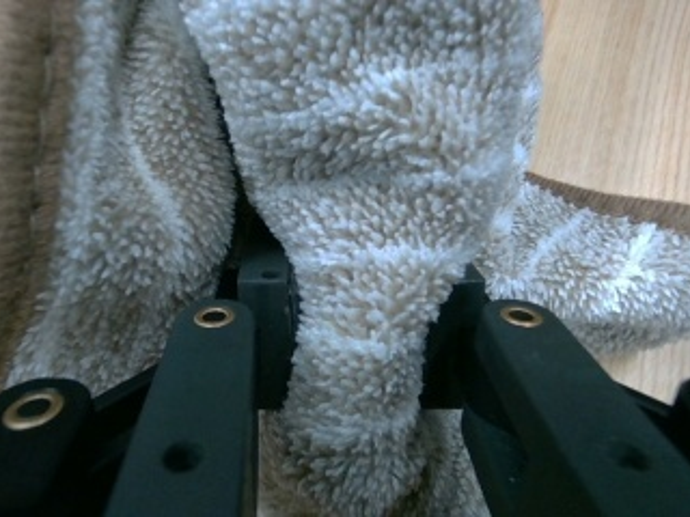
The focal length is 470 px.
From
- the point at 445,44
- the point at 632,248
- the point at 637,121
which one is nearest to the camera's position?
the point at 445,44

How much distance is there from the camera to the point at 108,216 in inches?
3.10

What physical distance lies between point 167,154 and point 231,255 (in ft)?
0.08

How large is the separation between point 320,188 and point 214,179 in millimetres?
21

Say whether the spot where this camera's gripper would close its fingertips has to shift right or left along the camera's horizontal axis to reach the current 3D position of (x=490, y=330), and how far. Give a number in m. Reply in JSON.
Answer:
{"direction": "right", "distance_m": 0.021}

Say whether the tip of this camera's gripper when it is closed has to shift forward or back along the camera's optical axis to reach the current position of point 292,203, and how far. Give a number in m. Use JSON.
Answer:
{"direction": "back", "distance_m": 0.029}

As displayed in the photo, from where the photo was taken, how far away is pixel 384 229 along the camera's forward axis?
0.08 metres

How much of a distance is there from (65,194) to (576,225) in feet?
0.37

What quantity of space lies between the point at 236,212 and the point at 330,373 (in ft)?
0.12

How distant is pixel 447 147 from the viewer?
76 millimetres

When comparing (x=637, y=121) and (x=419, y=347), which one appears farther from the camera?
(x=637, y=121)

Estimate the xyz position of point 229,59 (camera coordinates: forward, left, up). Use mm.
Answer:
(73, 18, 32)

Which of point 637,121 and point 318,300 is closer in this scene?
point 318,300

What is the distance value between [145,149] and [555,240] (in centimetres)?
9.3

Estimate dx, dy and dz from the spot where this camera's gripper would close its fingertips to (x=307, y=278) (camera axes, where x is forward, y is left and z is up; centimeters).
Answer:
(-3.0, 0.8, -0.2)

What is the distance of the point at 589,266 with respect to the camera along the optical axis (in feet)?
0.36

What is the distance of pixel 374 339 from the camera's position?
0.08 metres

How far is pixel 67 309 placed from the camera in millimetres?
80

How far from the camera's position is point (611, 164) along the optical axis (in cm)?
14.3

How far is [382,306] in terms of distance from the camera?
0.08 meters

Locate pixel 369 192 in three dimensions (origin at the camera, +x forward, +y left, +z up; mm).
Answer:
(79, -4, 11)

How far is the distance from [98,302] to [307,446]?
0.05 m

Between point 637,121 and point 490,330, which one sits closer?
point 490,330

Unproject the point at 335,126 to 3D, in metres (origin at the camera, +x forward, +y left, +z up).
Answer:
(0.075, 0.002, 0.021)

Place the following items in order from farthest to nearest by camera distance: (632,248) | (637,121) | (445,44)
(637,121)
(632,248)
(445,44)

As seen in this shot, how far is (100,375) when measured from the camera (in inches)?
3.44

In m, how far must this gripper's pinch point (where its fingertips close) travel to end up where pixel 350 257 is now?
0.03
